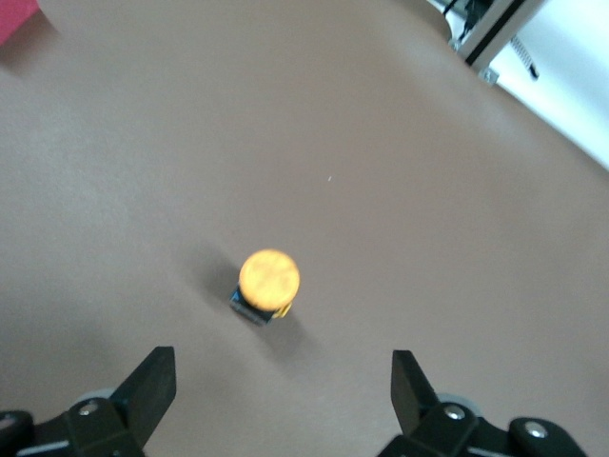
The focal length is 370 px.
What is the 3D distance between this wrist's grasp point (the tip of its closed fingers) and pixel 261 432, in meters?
0.131

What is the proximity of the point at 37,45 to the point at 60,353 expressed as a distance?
0.908 ft

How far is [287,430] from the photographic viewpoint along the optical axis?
0.882 ft

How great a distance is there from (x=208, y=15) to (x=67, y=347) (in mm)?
350

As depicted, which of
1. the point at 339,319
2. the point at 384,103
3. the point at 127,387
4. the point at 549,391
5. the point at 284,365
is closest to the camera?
the point at 127,387

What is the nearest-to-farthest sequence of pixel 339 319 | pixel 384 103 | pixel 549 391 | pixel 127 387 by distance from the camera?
pixel 127 387 < pixel 339 319 < pixel 549 391 < pixel 384 103

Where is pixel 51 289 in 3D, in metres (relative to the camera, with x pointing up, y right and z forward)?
(-0.041, -0.185, 0.264)

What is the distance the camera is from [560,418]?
324 mm

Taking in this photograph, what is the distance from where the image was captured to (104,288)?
27.3 cm

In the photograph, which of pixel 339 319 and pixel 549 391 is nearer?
pixel 339 319

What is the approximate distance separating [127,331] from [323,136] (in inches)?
9.75

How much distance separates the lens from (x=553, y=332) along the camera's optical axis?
35.4 cm

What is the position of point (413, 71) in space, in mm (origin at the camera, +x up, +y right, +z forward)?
(192, 127, 439)

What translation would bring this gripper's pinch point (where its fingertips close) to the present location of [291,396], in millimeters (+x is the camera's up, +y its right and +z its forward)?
(-62, -2, 114)

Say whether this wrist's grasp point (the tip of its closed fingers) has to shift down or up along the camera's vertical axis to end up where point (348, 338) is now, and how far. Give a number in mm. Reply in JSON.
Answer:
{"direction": "down", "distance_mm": 25}

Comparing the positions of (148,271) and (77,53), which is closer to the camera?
(148,271)

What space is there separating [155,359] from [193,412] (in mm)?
148

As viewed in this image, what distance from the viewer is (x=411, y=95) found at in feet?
1.389

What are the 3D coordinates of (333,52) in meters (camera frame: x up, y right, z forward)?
(0.205, 0.030, 0.419)

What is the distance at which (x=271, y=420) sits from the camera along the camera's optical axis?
0.269 m

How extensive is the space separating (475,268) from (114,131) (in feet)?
1.171

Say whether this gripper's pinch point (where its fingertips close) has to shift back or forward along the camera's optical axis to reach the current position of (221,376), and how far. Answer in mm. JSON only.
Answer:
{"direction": "forward", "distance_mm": 107}

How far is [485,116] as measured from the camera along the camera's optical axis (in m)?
0.440

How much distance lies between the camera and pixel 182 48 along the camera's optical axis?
0.371 m

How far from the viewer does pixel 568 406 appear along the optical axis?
33.0 centimetres

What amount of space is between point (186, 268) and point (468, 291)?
257 millimetres
